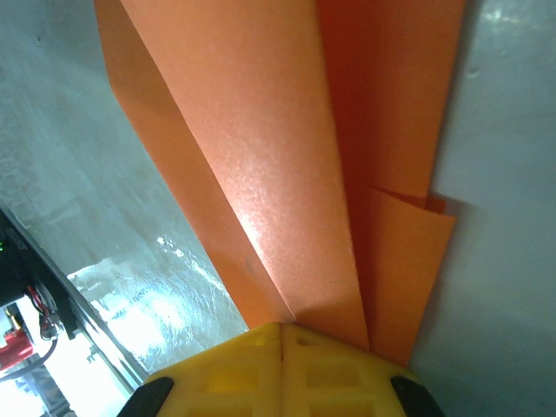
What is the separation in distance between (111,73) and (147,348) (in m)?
0.15

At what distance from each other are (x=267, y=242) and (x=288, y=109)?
0.03m

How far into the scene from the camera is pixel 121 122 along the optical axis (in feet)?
0.36

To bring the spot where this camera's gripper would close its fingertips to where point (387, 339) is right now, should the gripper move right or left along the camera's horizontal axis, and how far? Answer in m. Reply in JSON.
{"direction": "right", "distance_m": 0.022}

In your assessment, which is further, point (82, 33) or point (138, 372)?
point (138, 372)

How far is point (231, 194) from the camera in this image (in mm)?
82

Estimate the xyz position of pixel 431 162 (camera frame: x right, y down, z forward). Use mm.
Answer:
(23, -7, 50)

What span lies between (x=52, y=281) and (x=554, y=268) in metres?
0.35

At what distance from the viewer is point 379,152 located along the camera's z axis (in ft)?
0.18

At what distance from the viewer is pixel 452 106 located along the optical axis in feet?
0.15

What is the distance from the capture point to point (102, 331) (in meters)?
0.25

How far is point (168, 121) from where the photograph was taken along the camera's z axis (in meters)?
0.09

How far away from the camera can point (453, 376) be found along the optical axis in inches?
2.48

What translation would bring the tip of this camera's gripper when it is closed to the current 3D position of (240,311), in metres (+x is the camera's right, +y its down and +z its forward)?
(-0.012, -0.005, 0.011)

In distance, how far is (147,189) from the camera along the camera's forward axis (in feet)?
0.38

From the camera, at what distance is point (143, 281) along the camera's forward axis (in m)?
0.15

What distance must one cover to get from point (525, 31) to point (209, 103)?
2.19 inches

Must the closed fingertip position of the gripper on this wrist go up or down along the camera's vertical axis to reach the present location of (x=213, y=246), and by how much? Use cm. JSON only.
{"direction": "up", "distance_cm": 2.5}

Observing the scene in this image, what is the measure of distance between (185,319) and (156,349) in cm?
5.6

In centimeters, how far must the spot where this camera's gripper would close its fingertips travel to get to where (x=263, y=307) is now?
1.0

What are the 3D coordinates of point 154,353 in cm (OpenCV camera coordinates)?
(-6.7, 7.6, 18.4)

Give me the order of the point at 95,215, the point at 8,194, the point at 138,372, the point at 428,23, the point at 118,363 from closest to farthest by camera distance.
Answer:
the point at 428,23 < the point at 95,215 < the point at 138,372 < the point at 118,363 < the point at 8,194

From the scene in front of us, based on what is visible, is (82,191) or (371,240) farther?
(82,191)

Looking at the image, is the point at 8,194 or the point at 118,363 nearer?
the point at 118,363

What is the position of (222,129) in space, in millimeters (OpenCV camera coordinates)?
(-12, -18, 75)

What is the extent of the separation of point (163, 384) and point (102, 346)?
0.26 meters

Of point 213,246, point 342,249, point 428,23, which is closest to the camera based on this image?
point 428,23
